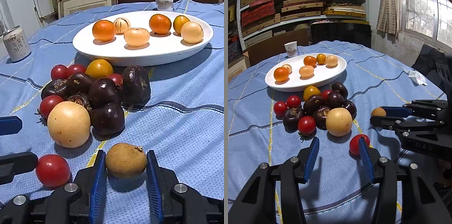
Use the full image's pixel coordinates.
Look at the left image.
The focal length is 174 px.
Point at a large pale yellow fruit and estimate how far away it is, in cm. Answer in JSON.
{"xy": [68, 127], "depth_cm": 13.8}
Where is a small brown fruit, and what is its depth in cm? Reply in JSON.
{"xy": [126, 160], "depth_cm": 11.0}
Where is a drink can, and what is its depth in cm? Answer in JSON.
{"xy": [16, 45], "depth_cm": 36.6}
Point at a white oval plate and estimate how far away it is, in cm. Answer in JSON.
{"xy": [207, 37], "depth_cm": 24.4}
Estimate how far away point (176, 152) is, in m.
0.14
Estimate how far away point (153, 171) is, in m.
0.10
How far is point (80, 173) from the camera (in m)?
0.10
